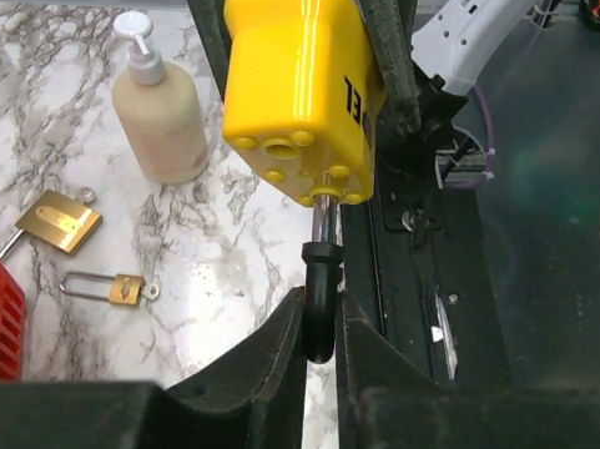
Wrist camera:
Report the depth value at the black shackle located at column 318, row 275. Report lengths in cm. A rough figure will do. 13
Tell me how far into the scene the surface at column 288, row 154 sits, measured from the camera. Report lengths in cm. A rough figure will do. 11
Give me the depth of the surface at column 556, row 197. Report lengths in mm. 572
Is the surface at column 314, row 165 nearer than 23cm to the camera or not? yes
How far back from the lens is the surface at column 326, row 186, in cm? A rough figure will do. 12
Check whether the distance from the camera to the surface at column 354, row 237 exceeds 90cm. no
